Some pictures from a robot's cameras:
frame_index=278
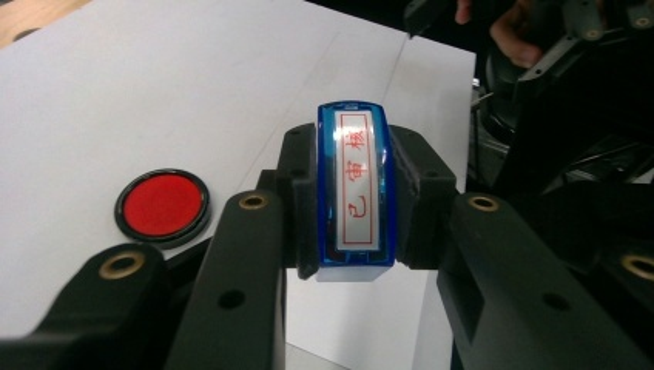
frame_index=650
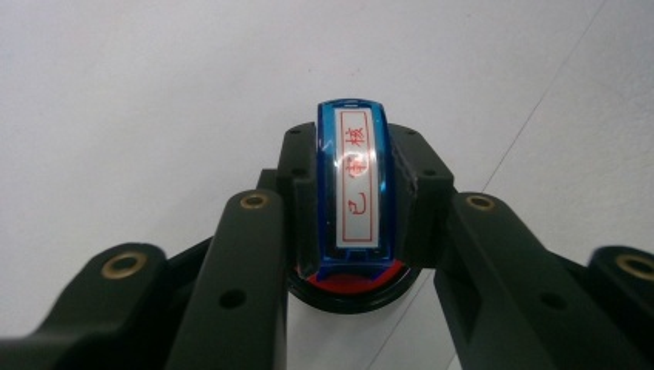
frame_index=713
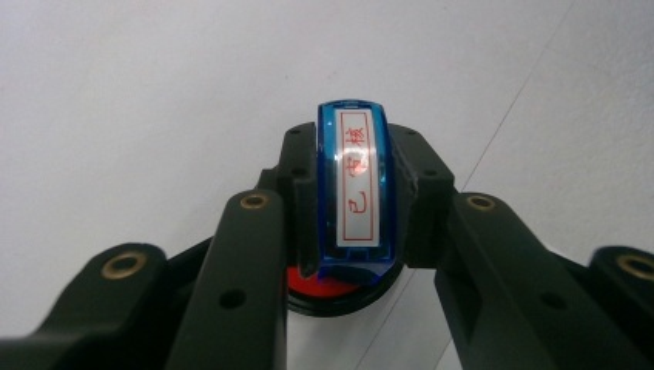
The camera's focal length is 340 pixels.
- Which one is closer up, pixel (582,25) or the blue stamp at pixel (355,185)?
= blue stamp at pixel (355,185)
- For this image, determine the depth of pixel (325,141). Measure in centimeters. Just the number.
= 10.3
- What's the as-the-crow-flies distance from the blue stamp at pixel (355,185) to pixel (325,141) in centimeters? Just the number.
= 1.7
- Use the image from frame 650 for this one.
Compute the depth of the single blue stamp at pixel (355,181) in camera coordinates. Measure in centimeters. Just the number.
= 9.8
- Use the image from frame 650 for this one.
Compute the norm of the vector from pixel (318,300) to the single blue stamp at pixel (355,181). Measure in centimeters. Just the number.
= 5.4
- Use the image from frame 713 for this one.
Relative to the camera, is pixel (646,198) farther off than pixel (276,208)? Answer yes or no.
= Yes
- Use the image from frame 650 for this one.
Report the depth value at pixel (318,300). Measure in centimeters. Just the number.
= 12.6
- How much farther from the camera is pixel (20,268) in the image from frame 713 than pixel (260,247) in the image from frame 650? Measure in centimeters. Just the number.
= 7.9
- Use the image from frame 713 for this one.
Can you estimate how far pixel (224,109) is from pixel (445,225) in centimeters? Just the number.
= 13.0
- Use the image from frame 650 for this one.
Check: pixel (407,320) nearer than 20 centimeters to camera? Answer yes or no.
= Yes
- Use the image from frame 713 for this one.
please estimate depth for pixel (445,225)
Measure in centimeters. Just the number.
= 8.5
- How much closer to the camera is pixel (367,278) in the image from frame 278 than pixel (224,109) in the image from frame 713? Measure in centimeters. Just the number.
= 5.8
